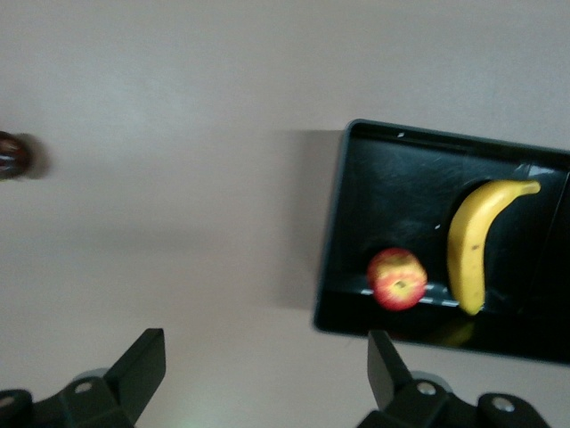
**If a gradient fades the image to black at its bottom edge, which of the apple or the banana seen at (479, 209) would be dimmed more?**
The apple

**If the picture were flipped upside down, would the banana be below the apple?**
Yes

